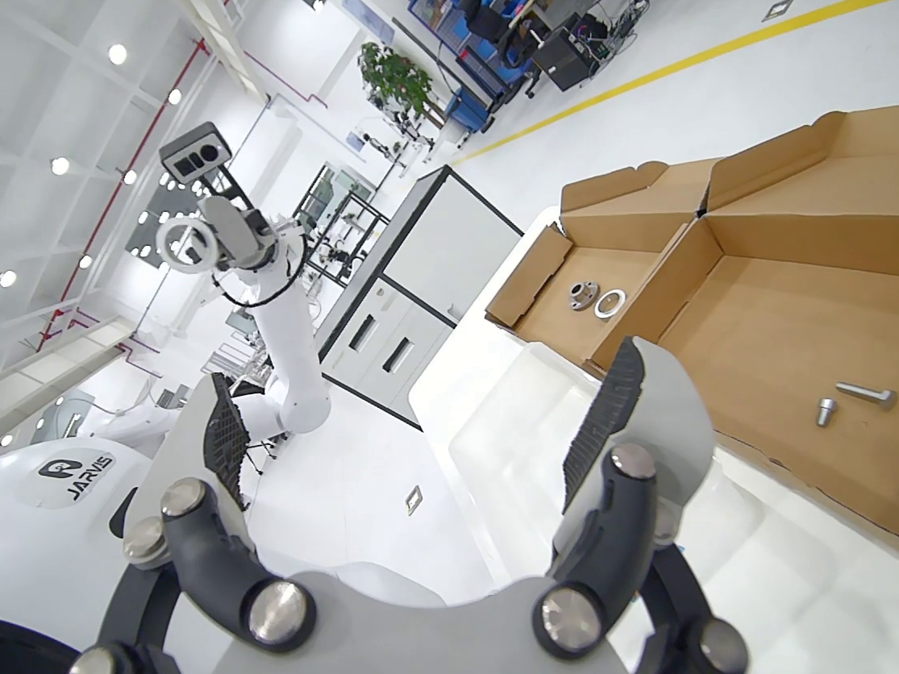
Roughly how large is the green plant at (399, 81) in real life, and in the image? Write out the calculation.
Actual size ≈ 98.6 cm
Edges: (359, 58), (427, 97)
Apparent size = √((427 − 359)² + (97 − 58)²) = 78 px
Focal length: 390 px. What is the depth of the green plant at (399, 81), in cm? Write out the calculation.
Distance from the camera = focal length × actual size / apparent size = 390 × 98.6 / 78 = 493.0 cm
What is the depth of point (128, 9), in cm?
341.4
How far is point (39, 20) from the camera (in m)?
2.714
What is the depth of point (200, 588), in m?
0.062
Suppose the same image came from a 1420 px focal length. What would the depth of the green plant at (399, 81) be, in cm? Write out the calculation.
Distance from the camera = focal length × actual size / apparent size = 1420 × 98.6 / 78 = 1795.0 cm
